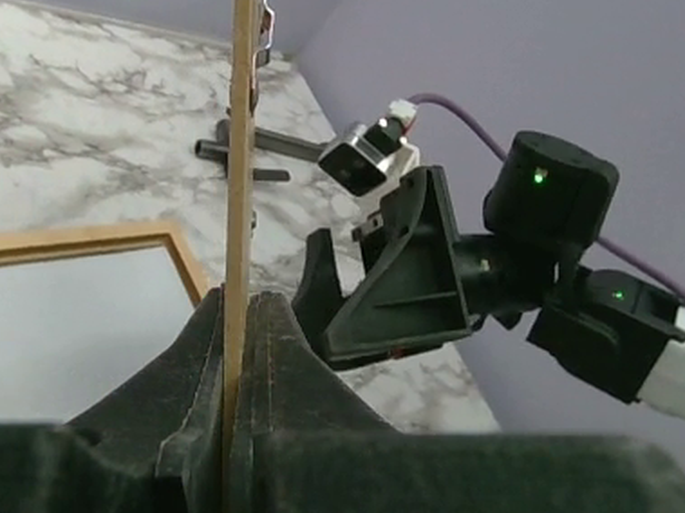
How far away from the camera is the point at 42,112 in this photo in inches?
26.65

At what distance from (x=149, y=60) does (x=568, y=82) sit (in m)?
0.507

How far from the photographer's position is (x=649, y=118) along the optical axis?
2.636 ft

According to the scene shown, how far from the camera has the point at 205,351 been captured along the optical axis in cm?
10.5

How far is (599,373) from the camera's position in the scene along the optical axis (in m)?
0.460

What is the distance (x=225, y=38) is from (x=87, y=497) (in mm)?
1015

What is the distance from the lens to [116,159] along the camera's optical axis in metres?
0.710

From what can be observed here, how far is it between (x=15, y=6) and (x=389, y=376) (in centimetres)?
58.6

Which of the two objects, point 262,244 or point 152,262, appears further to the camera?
point 262,244

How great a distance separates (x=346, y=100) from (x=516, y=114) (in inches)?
10.80

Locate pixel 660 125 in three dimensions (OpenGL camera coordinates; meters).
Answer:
(0.346, 0.144, -0.798)

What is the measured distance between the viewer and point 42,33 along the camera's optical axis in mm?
739

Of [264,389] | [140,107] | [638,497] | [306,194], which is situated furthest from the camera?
[306,194]

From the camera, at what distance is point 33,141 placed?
0.647 metres

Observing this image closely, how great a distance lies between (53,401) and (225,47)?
612 mm

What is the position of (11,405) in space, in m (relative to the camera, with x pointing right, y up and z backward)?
(-0.241, -0.109, -0.501)

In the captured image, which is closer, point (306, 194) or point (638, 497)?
point (638, 497)

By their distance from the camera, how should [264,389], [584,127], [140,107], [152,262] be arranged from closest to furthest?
[264,389] → [152,262] → [140,107] → [584,127]

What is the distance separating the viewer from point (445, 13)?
95.0 cm

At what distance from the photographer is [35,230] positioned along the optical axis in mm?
596

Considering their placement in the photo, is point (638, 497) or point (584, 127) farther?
point (584, 127)

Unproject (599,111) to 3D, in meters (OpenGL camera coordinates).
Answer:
(0.295, 0.169, -0.837)

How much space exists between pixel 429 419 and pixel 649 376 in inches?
15.67
